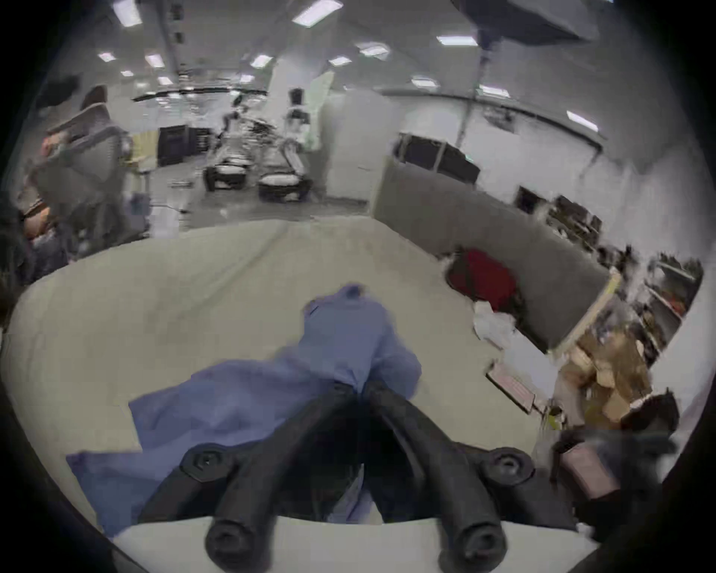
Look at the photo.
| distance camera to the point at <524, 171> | 139.2 in. |
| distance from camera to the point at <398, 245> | 36.5 in. |
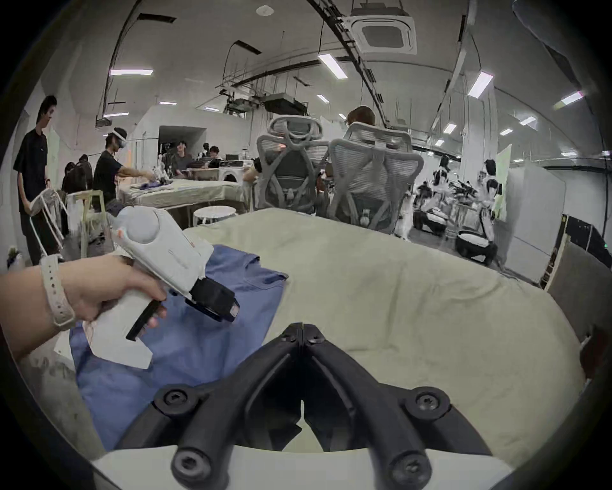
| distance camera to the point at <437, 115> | 189.4 in. |
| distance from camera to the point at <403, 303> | 15.5 in. |
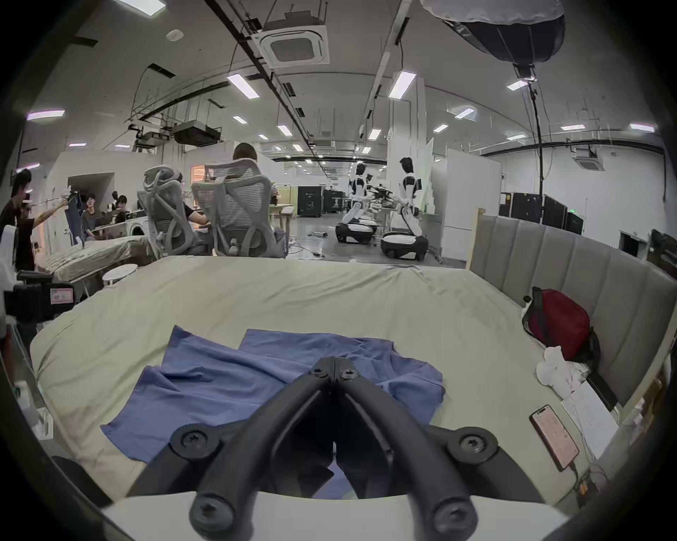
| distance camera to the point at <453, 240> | 110.1 in. |
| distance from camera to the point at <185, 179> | 222.1 in. |
